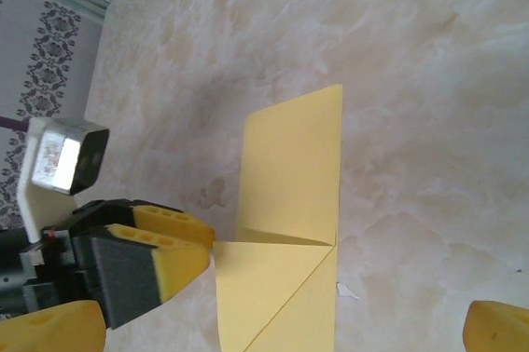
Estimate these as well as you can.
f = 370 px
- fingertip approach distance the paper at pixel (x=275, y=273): 127 millimeters
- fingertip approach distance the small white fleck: 89 millimeters
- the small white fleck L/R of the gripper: right
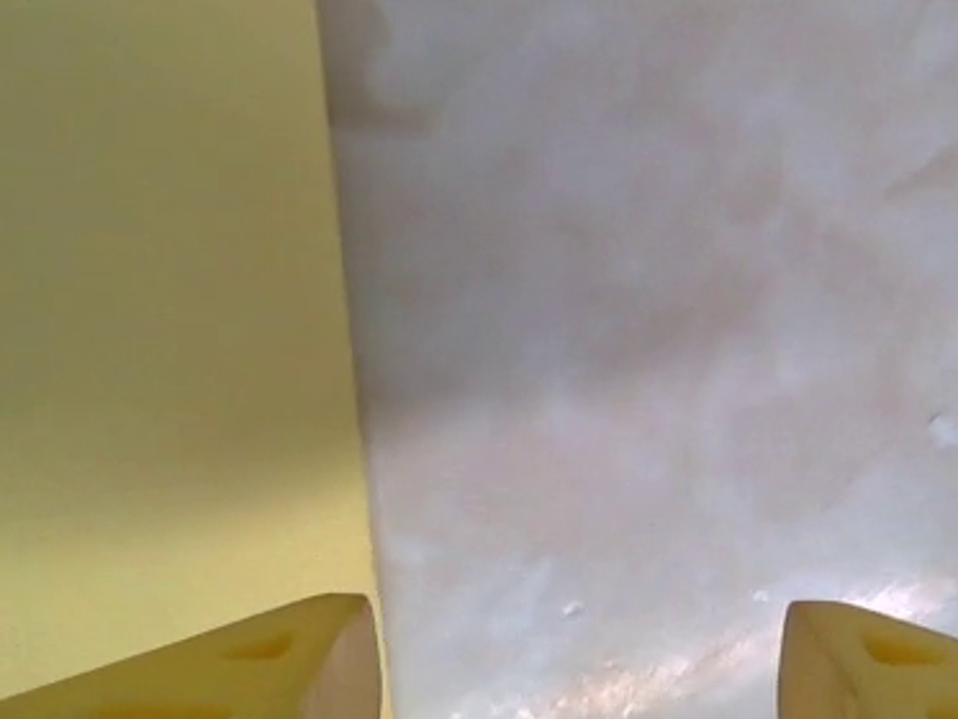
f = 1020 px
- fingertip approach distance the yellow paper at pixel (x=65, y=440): 54 millimeters
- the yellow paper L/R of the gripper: left
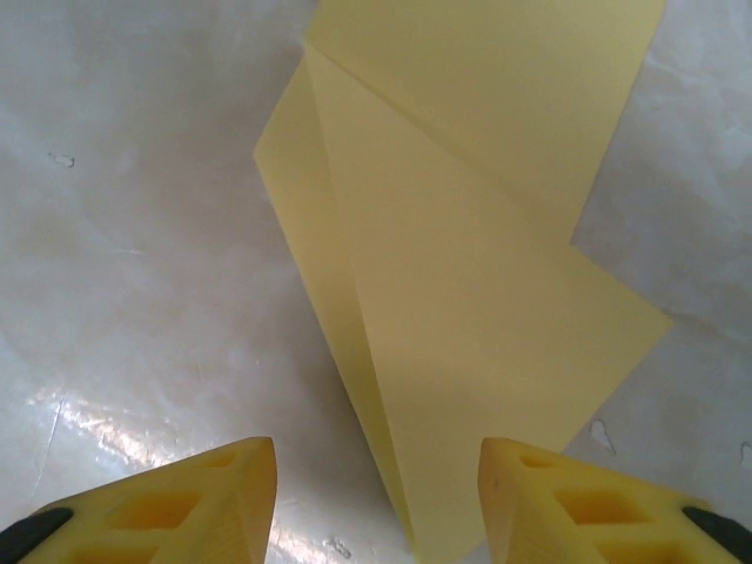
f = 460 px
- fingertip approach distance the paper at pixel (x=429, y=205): 69 millimeters
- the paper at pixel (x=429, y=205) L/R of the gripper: right
